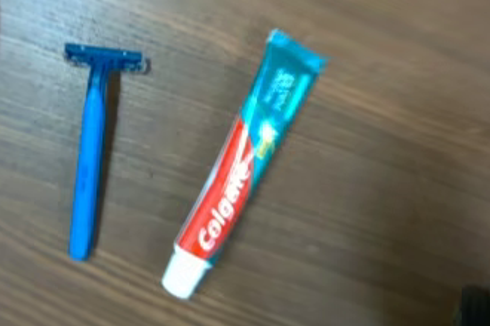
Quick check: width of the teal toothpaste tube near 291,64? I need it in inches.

About 1.0 inches, judging by the image.

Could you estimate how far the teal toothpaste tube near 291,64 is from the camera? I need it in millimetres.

Close to 250 millimetres.

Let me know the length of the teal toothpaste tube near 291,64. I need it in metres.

I'd put the teal toothpaste tube near 291,64 at 0.145 metres.

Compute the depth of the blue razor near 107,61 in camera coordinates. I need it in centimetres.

That's 24.8 centimetres.

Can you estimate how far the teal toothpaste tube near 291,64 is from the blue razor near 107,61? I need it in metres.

Just about 0.095 metres.

